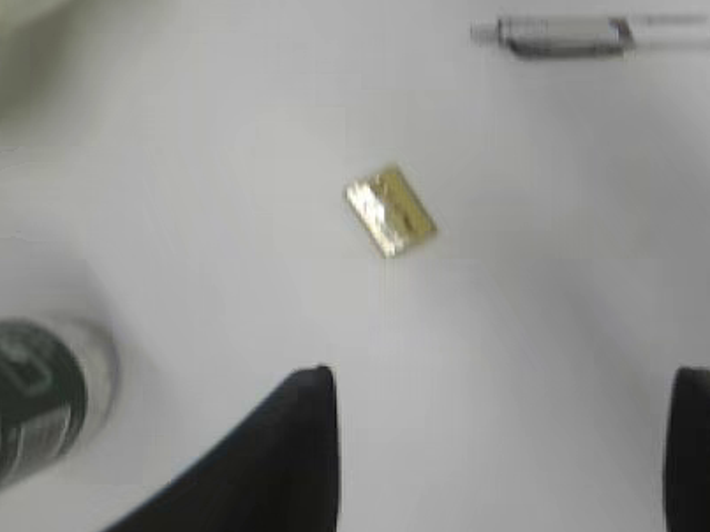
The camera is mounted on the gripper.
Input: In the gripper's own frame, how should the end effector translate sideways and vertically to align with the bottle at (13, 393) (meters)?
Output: 0.15 meters left, 0.08 meters down.
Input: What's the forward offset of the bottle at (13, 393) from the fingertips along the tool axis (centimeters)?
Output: ~13 centimeters.
